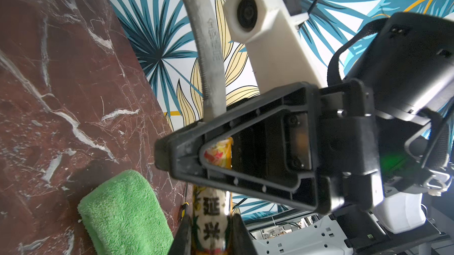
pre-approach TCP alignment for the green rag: left: 10.3 centimeters and down: 10.0 centimeters
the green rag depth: 20.0 centimeters
